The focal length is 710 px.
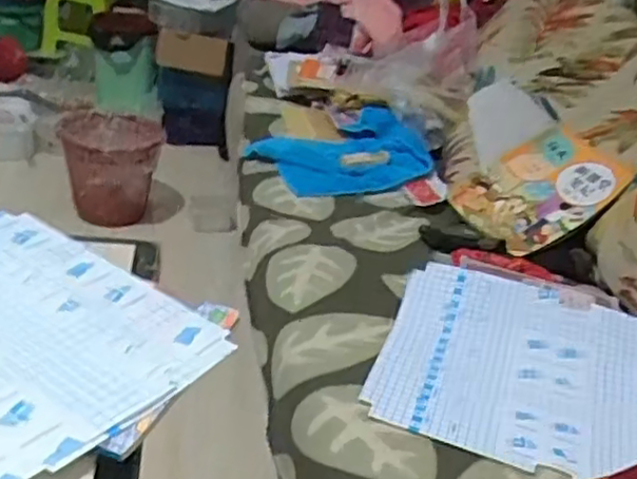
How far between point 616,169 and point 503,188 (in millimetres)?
187

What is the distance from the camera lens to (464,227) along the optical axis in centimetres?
120.2

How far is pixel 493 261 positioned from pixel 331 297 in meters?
0.279

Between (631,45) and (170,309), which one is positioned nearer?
(170,309)

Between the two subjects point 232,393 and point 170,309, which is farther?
point 232,393

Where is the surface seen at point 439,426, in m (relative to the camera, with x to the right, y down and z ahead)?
(0.129, 0.200, 0.749)

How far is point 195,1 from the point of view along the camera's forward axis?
2.248 metres

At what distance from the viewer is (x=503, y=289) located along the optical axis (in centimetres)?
92.4

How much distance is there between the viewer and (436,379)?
816mm

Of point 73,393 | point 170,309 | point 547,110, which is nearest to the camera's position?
point 73,393

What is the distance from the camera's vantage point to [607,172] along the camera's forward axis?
3.863 feet

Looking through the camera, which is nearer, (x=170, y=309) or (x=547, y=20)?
(x=170, y=309)

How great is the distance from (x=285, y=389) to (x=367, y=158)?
0.603m

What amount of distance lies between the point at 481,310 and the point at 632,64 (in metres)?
0.718

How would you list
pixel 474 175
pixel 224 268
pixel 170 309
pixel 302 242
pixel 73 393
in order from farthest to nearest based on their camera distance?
pixel 224 268 > pixel 474 175 > pixel 302 242 > pixel 170 309 > pixel 73 393

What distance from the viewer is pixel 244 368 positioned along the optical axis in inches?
50.46

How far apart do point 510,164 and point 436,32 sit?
1.626 ft

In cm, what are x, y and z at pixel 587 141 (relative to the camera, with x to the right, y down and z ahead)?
(48.1, -17.4, 125.8)

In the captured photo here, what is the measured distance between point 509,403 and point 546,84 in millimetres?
834

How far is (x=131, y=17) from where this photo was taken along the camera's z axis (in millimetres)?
2474

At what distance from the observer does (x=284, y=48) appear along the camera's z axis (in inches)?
72.96

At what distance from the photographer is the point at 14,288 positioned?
22.85 inches

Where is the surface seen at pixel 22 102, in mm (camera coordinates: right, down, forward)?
(-934, -431, 2247)
